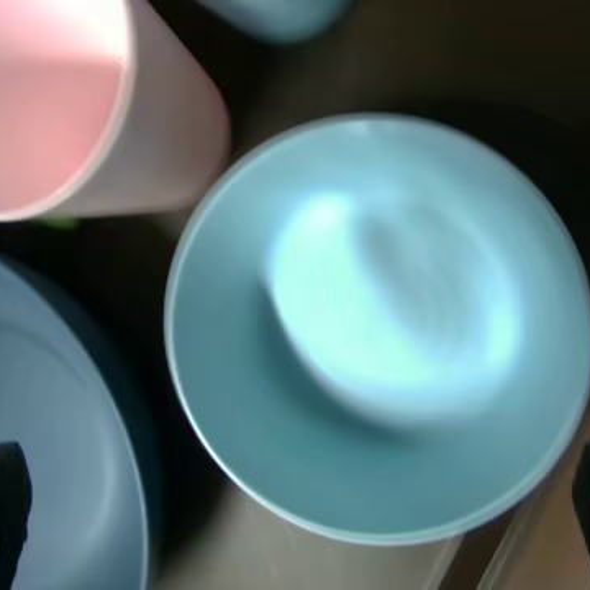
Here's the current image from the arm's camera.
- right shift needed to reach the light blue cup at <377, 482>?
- yes
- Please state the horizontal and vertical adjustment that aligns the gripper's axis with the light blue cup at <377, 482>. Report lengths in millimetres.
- Shift 23 millimetres to the right and 55 millimetres down.
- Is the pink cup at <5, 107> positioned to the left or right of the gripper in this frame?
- Left, that's it.
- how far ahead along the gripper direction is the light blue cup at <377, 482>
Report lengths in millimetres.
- Roughly 58 millimetres ahead of the tips.
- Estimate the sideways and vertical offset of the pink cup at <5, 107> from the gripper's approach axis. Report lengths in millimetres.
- In the gripper's frame, pointing the fingers straight at the pink cup at <5, 107> calls for a shift of 85 millimetres to the left and 57 millimetres up.
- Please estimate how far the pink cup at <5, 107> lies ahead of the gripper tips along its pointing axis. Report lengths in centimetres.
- Approximately 8.5 centimetres.
